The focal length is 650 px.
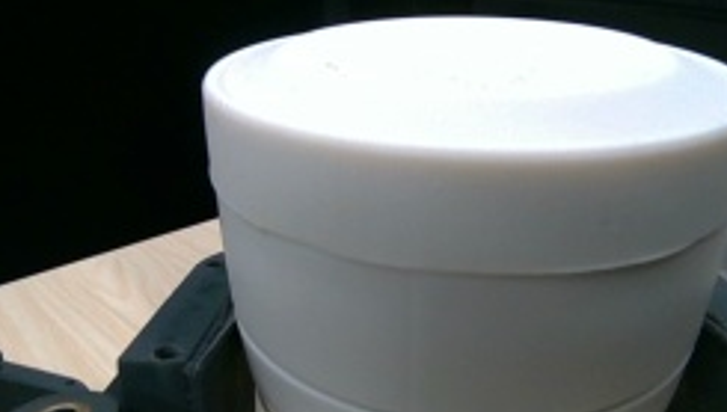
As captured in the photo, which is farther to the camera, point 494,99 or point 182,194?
point 182,194

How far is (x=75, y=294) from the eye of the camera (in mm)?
501

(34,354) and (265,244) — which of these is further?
(34,354)

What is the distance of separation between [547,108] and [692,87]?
16mm

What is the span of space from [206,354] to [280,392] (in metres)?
0.010

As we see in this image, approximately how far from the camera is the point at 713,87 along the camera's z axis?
63 mm

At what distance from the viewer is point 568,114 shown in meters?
0.057

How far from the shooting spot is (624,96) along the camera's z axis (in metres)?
0.060

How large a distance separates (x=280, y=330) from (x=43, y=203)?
4.505ft

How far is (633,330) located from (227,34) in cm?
146.0

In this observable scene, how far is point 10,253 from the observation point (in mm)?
1277

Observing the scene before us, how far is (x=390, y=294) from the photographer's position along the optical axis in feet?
0.187

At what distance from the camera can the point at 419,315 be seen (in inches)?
2.25

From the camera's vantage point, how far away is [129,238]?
1.434 metres

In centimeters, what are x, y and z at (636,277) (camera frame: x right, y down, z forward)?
(2.4, 0.6, 5.6)

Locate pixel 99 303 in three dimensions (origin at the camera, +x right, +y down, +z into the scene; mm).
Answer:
(-198, 74, 488)

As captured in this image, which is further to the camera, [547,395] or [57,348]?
[57,348]

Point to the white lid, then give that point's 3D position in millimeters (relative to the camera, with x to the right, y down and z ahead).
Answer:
(479,173), at (9, -3, 51)
